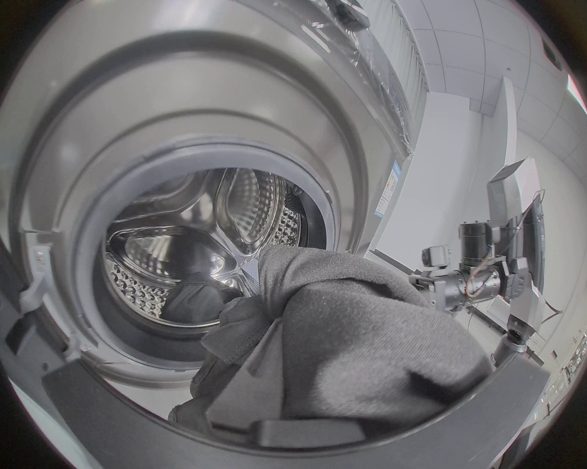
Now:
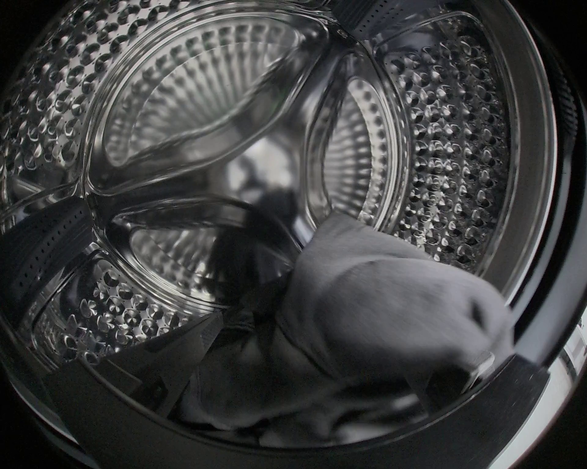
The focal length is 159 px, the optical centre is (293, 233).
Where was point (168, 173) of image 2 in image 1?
[150, 213]
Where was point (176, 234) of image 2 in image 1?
[149, 240]
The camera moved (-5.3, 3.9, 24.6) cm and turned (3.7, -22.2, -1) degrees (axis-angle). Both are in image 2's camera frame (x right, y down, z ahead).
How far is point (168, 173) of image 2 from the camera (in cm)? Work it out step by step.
In image 1: (150, 213)
Lens distortion: too large to triangulate
Depth by eye: about 14.2 cm
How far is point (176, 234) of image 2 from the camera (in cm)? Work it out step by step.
In image 1: (149, 240)
Lens distortion: too large to triangulate
Depth by eye: about 19.0 cm
